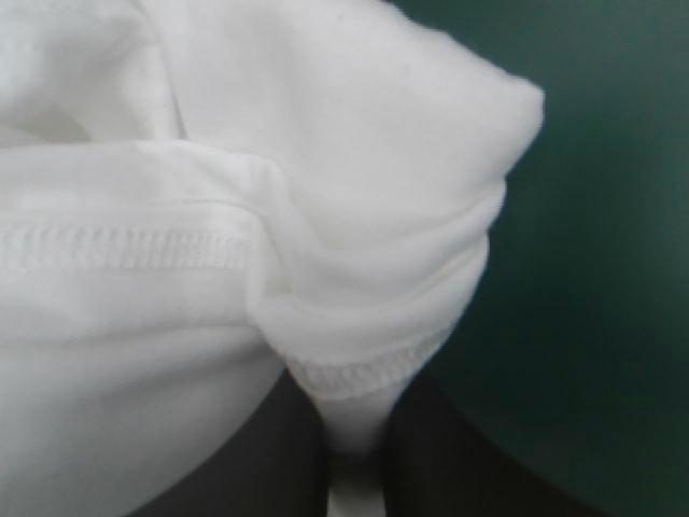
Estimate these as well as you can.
How far do you reckon point (206, 472) is from point (669, 16)? (Unit: centimetres) Use a full sentence. The actual distance between point (206, 472) and point (669, 16) is close to 10.3cm.
I want the depth gap: how far behind point (620, 139) is point (215, 31)? (Unit: centimetres) Use a full sentence. Relative to point (620, 139), point (215, 31) is further back by 2.3cm.
Straight-line distance, point (215, 31) to point (136, 421)? (Unit: centimetres) Use a full sentence. The estimated distance from point (136, 421) to point (215, 31) is 8.8cm.
closer one? point (80, 136) / point (206, 472)
Use a full sentence. The nearer to the camera, of point (80, 136) and point (206, 472), is point (206, 472).
Give the depth of point (669, 16) relative to the camera. (Unit: centimetres) Use a full sentence. Point (669, 16) appears at a camera distance of 9.2cm.
Measure point (205, 225) to point (80, 136), straight line. (Unit: centimetres) Use a full sentence. The distance from point (205, 225) to point (80, 136) is 4.0cm.
I need to know: is point (136, 421) over 8cm from the camera? Yes
